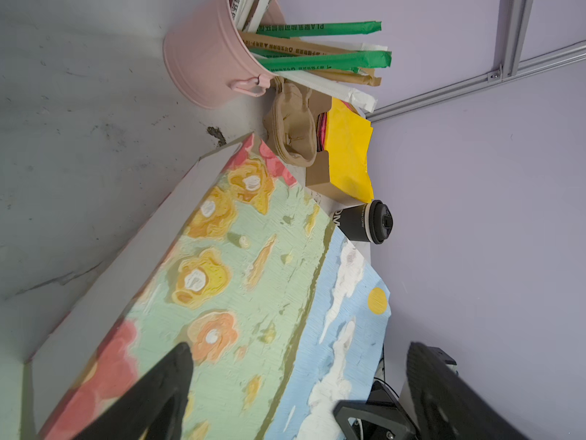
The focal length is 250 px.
**Question:** which is deeper the surface at 93,142 or the surface at 356,129
**Answer:** the surface at 356,129

**Question:** Compute the depth of the surface at 513,14 in camera coordinates. Report lengths in meters.
**Answer:** 0.461 m

**Question:** Which of the surface at 161,397 and the surface at 275,366 is the camera farther from?
**Answer:** the surface at 275,366

**Question:** More than 0.05 m between the camera and the surface at 72,417? (Y/N)
**Answer:** Y

